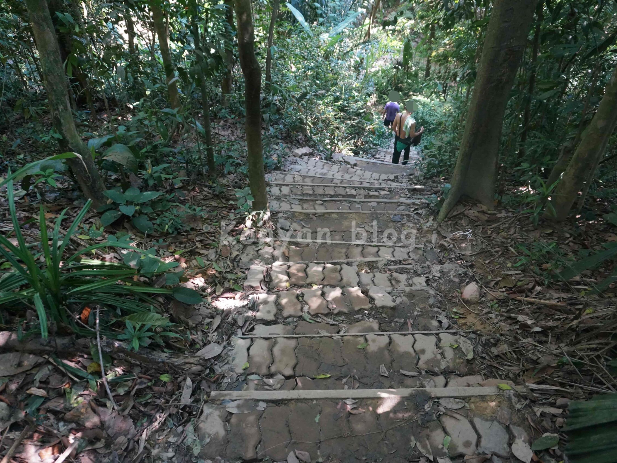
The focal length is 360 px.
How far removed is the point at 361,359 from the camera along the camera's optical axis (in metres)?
2.25

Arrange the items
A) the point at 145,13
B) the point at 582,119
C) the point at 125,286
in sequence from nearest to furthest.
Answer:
1. the point at 125,286
2. the point at 582,119
3. the point at 145,13

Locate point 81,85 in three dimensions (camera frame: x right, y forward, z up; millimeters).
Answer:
(-2995, 4802, 1921)

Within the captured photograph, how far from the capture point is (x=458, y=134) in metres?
5.97

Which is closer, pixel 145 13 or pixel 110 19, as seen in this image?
pixel 110 19

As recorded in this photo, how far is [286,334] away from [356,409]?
73 cm

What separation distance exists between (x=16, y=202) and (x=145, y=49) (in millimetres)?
5454

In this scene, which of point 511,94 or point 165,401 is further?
point 511,94

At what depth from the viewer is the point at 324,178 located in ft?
19.0

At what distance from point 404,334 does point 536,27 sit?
12.2ft

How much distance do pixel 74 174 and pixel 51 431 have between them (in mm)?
1938

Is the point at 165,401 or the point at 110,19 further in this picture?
the point at 110,19

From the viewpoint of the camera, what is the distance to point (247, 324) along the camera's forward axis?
8.34 feet

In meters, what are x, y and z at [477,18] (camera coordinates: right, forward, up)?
(3.30, 6.84, 4.15)

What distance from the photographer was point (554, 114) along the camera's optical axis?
12.9 ft

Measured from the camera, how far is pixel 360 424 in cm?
183

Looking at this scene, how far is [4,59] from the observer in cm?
337

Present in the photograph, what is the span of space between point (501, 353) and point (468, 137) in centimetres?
248

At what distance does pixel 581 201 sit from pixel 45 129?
5283mm

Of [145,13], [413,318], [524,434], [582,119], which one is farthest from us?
[145,13]

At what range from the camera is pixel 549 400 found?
1836 mm

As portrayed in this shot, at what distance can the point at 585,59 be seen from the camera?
3221mm

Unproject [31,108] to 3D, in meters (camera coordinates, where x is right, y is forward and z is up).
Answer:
(-2.59, 3.42, 1.15)
